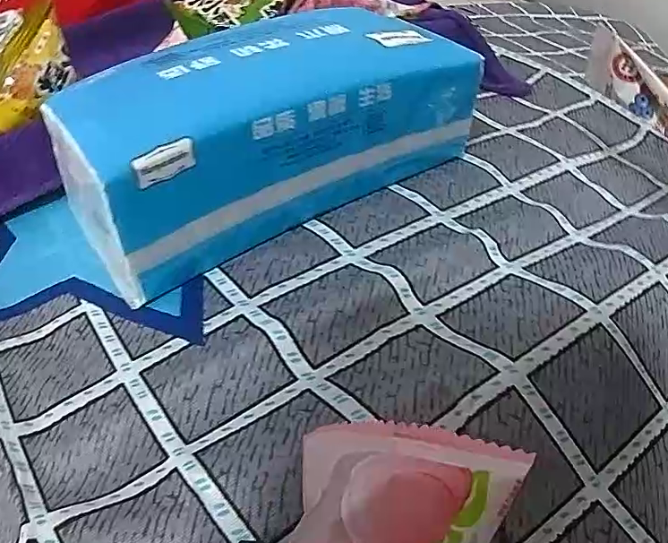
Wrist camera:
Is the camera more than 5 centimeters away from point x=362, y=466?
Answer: Yes.
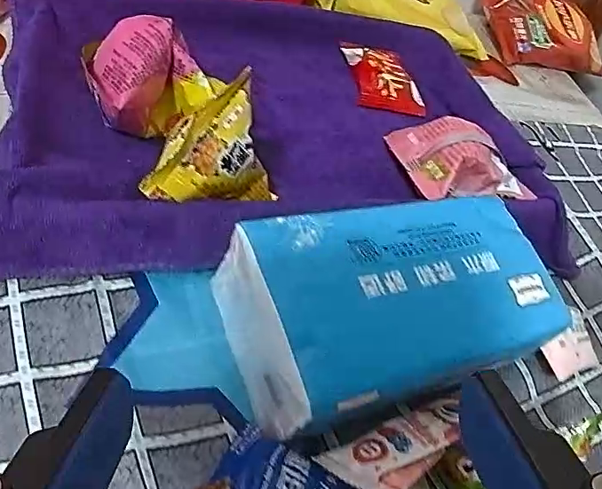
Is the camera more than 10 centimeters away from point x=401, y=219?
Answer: Yes.
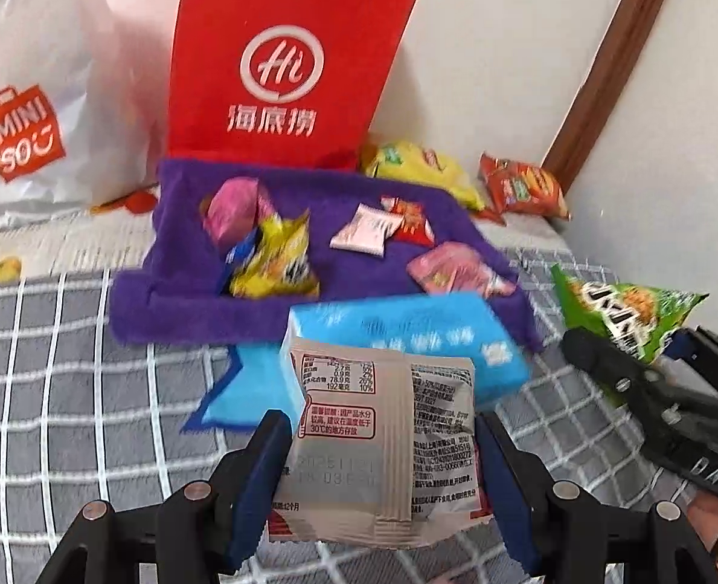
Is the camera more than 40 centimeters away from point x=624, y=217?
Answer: Yes.
